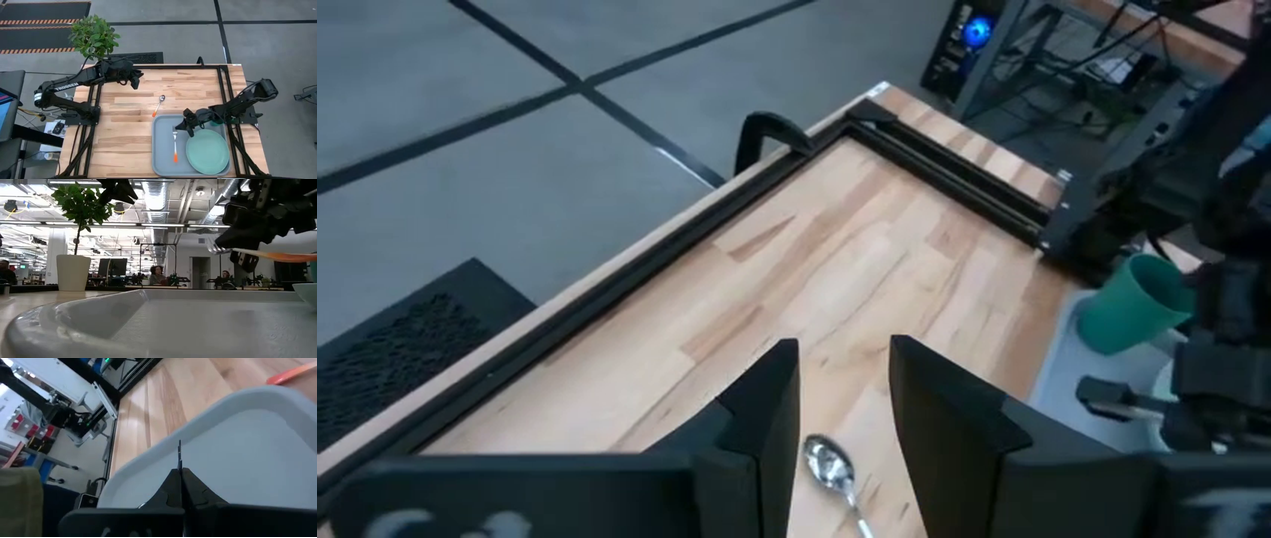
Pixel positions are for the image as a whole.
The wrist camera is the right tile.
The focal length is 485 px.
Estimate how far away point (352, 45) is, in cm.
189.0
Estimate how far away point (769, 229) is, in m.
0.556
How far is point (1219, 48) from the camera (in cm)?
146.0
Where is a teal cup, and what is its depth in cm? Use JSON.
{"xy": [1136, 304], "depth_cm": 47.5}
